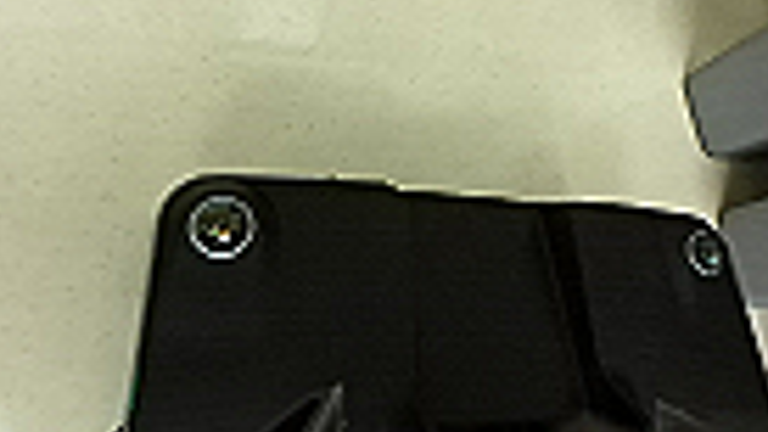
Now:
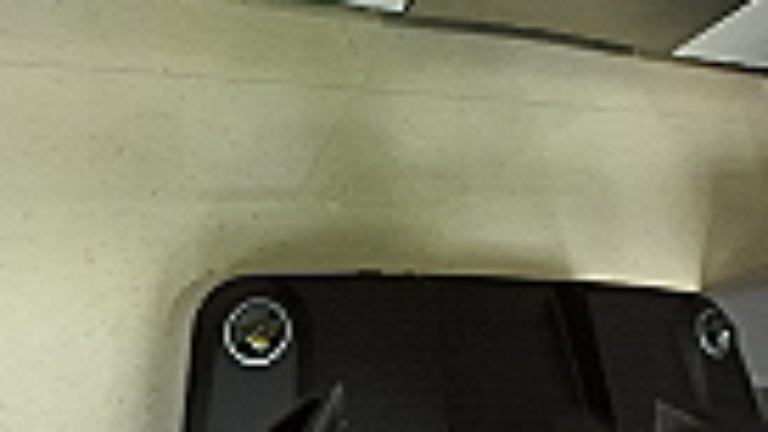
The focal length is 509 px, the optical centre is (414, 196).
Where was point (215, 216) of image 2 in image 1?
[207, 147]
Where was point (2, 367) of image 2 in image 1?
[3, 284]
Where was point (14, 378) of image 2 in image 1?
[14, 295]
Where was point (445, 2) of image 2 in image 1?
out of view
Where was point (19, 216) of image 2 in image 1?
[17, 143]
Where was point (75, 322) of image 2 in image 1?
[72, 244]
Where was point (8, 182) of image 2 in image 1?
[6, 111]
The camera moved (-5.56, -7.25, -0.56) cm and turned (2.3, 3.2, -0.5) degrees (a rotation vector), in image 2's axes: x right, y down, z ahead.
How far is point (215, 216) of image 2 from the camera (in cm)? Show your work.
Same point in image 1: (207, 147)
Lens distortion: small
Without the rotation = (207, 147) rotated by (-2.3, -3.2, 0.5) degrees = (174, 165)
Shift in y = 165 - 216 = -51 px
Pixels from centre = 165 - 196 = -31 px
Depth = (focal length * move down - pixels from centre * move ahead) / shift = (509 * (-7.25) - (-31) * (-0.56)) / (-51) = (-3690.25 - 17.36) / (-51) = -3707.61 / (-51) = 72.7 cm
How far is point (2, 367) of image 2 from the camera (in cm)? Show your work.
Same point in image 1: (3, 284)
Lens distortion: small
Without the rotation = (3, 284) rotated by (-2.3, -3.2, 0.5) degrees = (-51, 306)
Shift in y = 306 - 367 = -61 px
Pixels from centre = 306 - 196 = 110 px
Depth = (focal length * move down - pixels from centre * move ahead) / shift = (509 * (-7.25) - 110 * (-0.56)) / (-61) = (-3690.25 - (-61.6)) / (-61) = -3628.65 / (-61) = 59.5 cm
